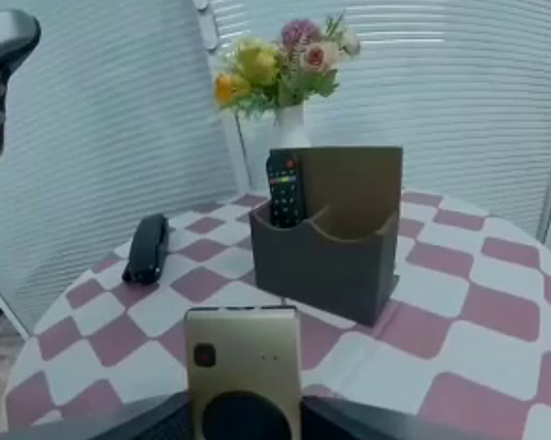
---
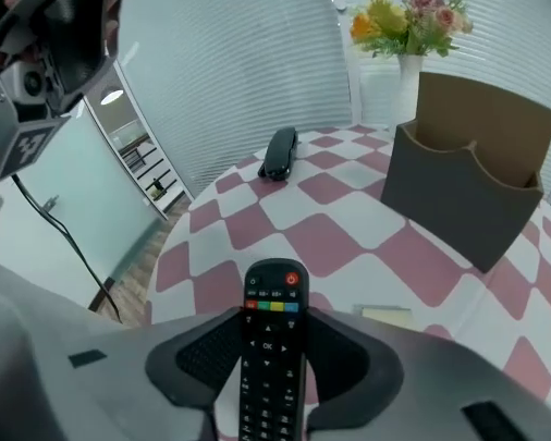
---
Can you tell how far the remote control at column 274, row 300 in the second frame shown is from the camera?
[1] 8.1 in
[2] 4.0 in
2
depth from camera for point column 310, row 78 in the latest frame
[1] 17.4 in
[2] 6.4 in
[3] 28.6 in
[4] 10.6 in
1
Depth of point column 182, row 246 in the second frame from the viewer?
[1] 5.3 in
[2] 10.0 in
2
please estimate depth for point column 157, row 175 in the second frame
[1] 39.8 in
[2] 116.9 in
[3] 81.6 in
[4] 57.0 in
3
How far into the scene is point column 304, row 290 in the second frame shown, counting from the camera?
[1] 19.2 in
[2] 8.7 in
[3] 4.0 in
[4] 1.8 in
3
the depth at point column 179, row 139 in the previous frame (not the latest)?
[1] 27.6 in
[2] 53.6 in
1
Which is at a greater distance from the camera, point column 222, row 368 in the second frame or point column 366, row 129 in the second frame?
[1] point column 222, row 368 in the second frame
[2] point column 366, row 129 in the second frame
2
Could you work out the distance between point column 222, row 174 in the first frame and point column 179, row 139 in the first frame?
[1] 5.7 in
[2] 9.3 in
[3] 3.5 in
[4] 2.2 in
1
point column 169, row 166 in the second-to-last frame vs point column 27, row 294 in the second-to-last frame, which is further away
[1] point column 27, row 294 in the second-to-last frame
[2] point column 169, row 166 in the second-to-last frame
1
